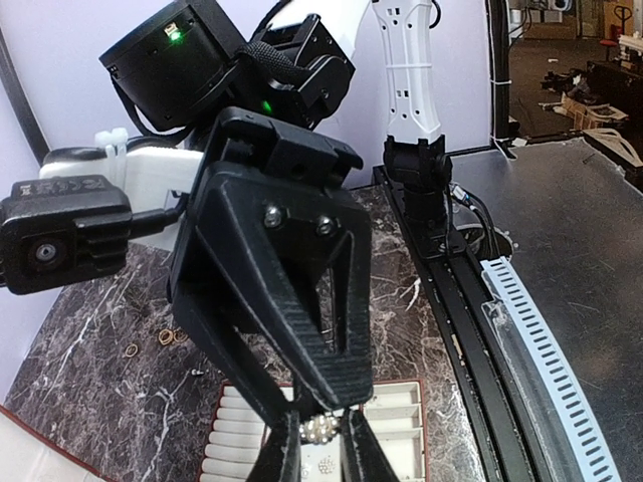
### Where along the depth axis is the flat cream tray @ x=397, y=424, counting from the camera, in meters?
Maybe 0.293 meters.

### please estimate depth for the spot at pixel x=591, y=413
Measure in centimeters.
Looks like 23.1 centimeters.

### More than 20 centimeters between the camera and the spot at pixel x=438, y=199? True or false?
true

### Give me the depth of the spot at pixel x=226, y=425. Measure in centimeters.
Roughly 30.8 centimeters.

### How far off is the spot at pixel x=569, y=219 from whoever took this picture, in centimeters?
44.7 centimeters from the camera.

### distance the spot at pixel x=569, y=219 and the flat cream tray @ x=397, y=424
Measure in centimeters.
42.1 centimeters

